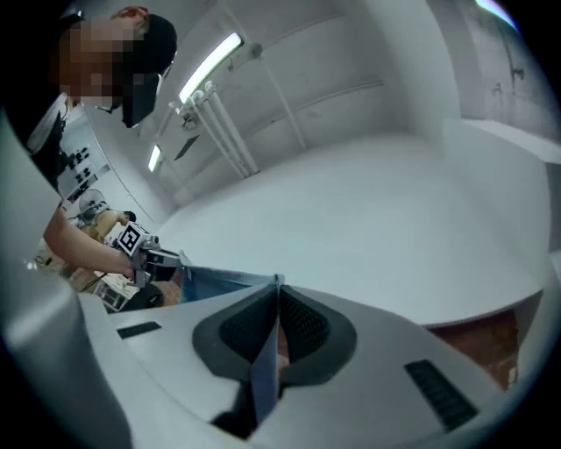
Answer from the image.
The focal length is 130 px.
[request] Which of these is closer to the viewer: the spot at (x=207, y=161) or the spot at (x=308, y=115)? Answer in a sentence.
[reply] Looking at the spot at (x=207, y=161) and the spot at (x=308, y=115), the camera sits closer to the spot at (x=308, y=115).
[request] How far are the spot at (x=205, y=203) and the spot at (x=207, y=161) from each other in feet? Answer in a sentence.
[reply] distance from the spot at (x=205, y=203) to the spot at (x=207, y=161) is roughly 3.4 feet
[request] The spot at (x=205, y=203) is less than 10 feet from camera, true? (yes/no)
[reply] yes
[request] Relative to the camera, is the spot at (x=194, y=238) farther off than the spot at (x=276, y=155)? (yes/no)
[reply] no
[request] Please tell me the depth of the spot at (x=208, y=159) as seen from the camera. Give it in feet. Answer in a sentence.
[reply] Along the camera's viewing axis, the spot at (x=208, y=159) is 7.4 feet out.
[request] Give an estimate of the distance between the spot at (x=308, y=115) and the spot at (x=276, y=155). Give it in feet. Answer in a sentence.
[reply] In the real scene, the spot at (x=308, y=115) and the spot at (x=276, y=155) are separated by 2.3 feet, point to point.
[request] Has the spot at (x=251, y=147) got more than 4 feet of space between it and the camera? (yes/no)
[reply] yes
[request] Distance of the spot at (x=251, y=147) relative to the spot at (x=208, y=159) in feet? Answer in a sentence.
[reply] Going straight from the spot at (x=208, y=159) to the spot at (x=251, y=147) covers 3.6 feet.
